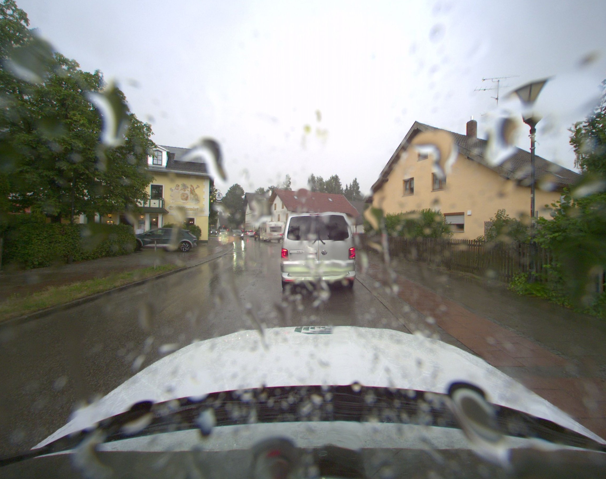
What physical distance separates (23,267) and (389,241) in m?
14.7

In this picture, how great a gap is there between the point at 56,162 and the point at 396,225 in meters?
14.7

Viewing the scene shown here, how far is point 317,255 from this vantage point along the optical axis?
5.98 metres

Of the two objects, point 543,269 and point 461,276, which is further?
point 461,276

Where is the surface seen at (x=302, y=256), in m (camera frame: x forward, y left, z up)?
(6.05, -0.01, -0.39)

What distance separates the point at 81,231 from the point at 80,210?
47.6 inches

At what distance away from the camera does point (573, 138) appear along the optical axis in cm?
435

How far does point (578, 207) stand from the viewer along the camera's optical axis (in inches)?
181

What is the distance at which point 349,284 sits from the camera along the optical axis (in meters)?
5.92

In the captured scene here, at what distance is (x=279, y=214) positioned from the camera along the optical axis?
5064 centimetres

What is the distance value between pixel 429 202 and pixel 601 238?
12792mm

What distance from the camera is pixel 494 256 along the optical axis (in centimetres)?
641

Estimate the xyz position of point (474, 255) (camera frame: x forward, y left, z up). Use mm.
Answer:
(7200, -4930, -445)

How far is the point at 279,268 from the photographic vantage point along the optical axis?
6.01 metres

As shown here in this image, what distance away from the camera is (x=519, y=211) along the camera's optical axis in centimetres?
1214

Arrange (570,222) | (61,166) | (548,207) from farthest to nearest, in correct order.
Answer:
(61,166)
(548,207)
(570,222)

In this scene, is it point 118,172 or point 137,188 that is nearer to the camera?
point 118,172

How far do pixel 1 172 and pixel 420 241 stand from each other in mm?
13971

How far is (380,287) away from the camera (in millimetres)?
5831

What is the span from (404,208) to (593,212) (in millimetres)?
14310

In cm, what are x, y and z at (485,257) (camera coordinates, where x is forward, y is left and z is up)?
(682, -497, -47)

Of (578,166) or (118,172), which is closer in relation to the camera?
(578,166)

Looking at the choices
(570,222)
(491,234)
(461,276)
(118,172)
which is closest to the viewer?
(570,222)
